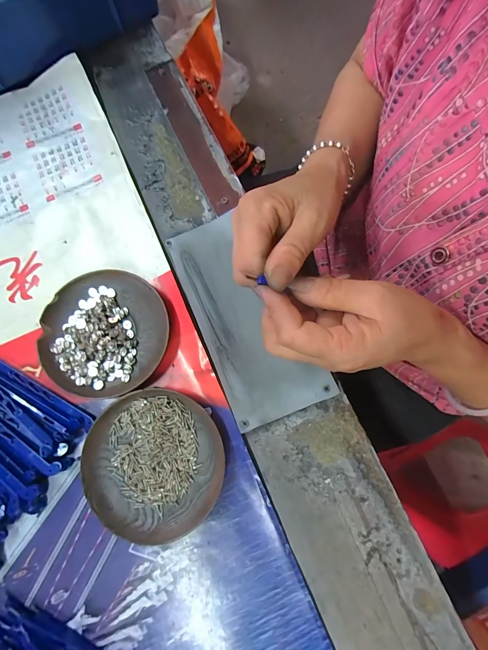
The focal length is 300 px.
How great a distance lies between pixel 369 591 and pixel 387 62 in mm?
432

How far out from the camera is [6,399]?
0.264m

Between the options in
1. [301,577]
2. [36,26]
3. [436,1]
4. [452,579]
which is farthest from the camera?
[452,579]

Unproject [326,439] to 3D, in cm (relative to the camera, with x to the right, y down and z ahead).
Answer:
(7.3, 10.1, 26.6)

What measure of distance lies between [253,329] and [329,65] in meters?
1.508

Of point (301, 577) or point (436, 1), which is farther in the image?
point (301, 577)

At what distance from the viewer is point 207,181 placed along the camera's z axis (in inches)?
12.29

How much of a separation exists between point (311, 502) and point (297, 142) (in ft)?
4.107

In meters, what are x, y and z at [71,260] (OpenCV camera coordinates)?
(-0.173, -0.064, 0.302)

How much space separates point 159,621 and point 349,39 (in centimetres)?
187.6

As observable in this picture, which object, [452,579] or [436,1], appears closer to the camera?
[436,1]

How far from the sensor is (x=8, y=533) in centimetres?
25.1

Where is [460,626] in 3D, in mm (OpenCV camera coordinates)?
(168, 235, 235)

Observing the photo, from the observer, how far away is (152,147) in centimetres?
32.6

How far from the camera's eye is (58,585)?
24.7cm

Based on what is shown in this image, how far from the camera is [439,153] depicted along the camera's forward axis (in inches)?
8.62

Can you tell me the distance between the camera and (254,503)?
0.254m

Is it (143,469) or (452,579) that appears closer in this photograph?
(143,469)

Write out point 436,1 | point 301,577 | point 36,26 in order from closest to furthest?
point 436,1, point 301,577, point 36,26

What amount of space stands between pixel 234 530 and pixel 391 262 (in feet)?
0.898

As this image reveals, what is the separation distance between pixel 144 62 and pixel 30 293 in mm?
292

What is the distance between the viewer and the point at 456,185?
0.723ft

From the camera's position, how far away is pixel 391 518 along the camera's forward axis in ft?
0.828
